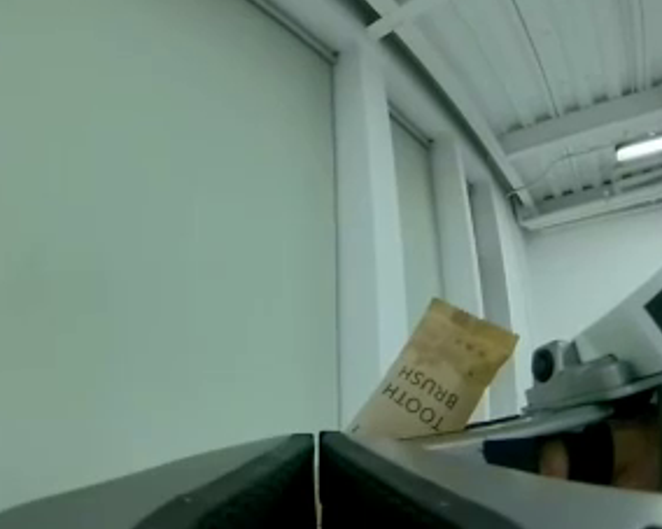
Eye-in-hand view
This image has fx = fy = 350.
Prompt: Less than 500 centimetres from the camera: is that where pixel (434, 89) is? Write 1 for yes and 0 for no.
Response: 1

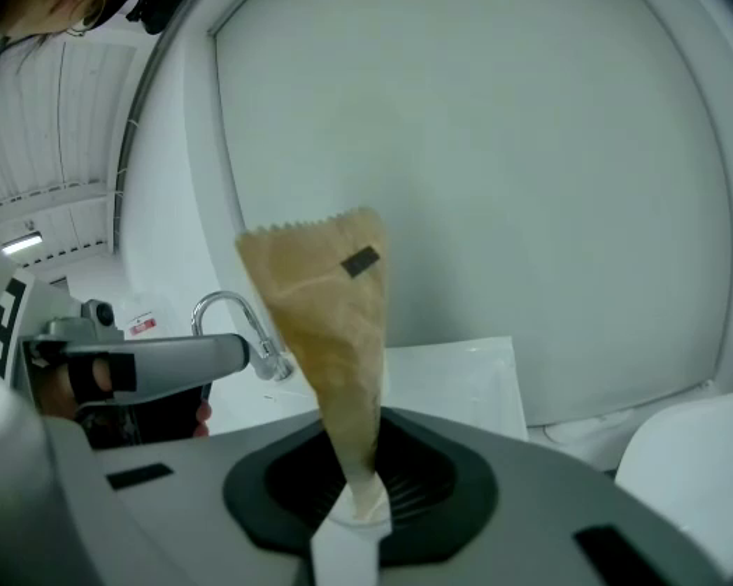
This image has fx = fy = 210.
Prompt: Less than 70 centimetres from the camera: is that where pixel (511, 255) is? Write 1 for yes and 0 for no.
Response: 1

